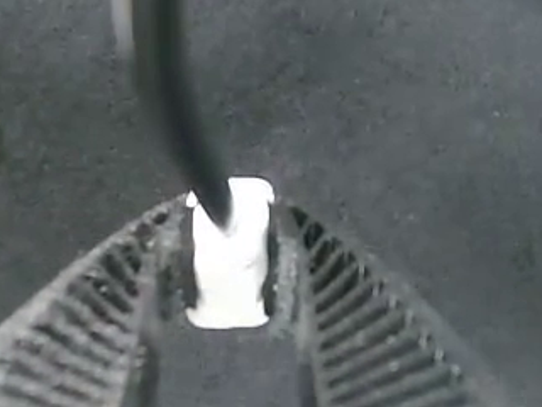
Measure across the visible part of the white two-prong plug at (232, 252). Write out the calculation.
True size ≈ 1.2 cm
Edge pixels: (193, 252), (266, 252)
Size in the image = 266 - 193 = 73 px
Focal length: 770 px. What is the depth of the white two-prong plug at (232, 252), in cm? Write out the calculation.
Depth = focal length · true size / size in the image = 770 · 1.2 / 73 = 12.7 cm
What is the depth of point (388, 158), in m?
0.237
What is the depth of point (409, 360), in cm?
9.2
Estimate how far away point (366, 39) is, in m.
0.240
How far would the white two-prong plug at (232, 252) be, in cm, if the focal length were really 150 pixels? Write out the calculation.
Depth = focal length · true size / size in the image = 150 · 1.2 / 73 = 2.5 cm
